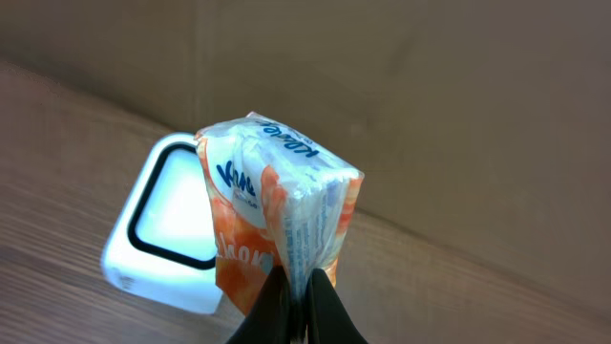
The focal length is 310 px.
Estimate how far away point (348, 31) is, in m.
0.206
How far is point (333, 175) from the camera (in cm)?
7.5
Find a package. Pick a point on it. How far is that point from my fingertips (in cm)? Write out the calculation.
Where the fingertips would meet: pixel (301, 284), depth ≈ 9.5 cm
Package: pixel (283, 186), depth ≈ 6.9 cm
Ahead = object depth - fingertip depth = 6.9 - 9.5 = -2.6 cm
Right of the fingertips ≈ -0.4 cm
Down from the fingertips ≈ -3.1 cm
Straight-line distance = sqrt(ahead^2 + right^2 + down^2) = sqrt((-2.6)^2 + (-0.4)^2 + (-3.1)^2) = 4.1 cm
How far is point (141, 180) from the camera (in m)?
0.233
